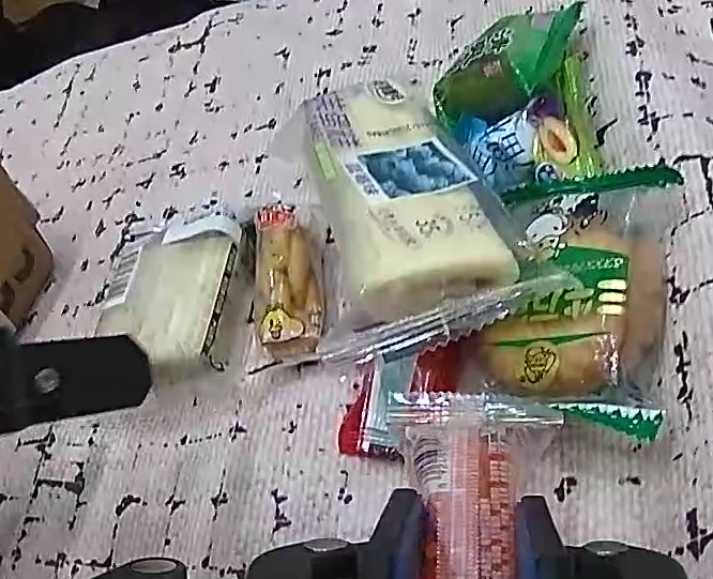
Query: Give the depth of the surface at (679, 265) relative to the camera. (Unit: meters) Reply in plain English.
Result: The surface at (679, 265) sits 0.198 m from the camera.
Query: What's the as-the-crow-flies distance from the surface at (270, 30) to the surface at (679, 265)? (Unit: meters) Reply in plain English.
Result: Measured in 3D, the distance from the surface at (270, 30) to the surface at (679, 265) is 0.262 m.
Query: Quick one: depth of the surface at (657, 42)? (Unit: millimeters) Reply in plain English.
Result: Measured from the camera, the surface at (657, 42) is 258 mm away.
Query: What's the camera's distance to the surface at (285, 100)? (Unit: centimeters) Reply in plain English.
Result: The surface at (285, 100) has a depth from the camera of 34.8 cm.
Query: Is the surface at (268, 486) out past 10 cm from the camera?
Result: yes
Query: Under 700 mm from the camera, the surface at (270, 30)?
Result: yes
